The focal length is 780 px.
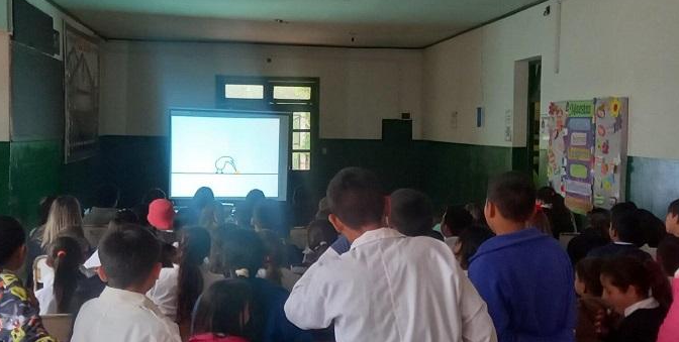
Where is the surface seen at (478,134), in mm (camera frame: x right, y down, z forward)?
(1525, -399, 8486)

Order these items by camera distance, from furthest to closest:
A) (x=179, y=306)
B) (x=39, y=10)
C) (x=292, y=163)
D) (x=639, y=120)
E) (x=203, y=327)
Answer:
(x=292, y=163) > (x=39, y=10) > (x=639, y=120) > (x=179, y=306) > (x=203, y=327)

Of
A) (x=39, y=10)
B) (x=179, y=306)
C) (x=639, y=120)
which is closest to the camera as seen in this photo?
(x=179, y=306)

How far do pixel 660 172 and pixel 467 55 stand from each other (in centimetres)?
433

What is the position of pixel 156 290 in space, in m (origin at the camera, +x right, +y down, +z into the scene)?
(-0.71, 0.46, 3.03)

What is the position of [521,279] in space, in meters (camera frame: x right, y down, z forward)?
(0.49, 0.29, 2.06)

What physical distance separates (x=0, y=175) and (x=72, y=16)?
9.61 feet

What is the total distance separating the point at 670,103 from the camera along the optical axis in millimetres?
4796

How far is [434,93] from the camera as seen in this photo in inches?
407

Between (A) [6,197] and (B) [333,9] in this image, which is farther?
(B) [333,9]

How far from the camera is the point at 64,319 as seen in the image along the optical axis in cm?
254

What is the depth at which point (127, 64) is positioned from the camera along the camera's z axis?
1053 cm

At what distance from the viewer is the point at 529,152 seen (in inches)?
290

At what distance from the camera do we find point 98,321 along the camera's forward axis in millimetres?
1835

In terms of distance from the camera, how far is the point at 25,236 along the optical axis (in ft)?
8.01

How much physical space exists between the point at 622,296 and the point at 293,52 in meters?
8.51

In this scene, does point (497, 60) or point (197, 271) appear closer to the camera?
point (197, 271)

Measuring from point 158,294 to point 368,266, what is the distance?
1490 millimetres

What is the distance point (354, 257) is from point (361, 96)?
363 inches

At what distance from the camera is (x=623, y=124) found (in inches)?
210

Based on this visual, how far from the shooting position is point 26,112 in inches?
256

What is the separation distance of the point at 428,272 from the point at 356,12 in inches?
245

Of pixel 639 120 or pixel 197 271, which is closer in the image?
pixel 197 271
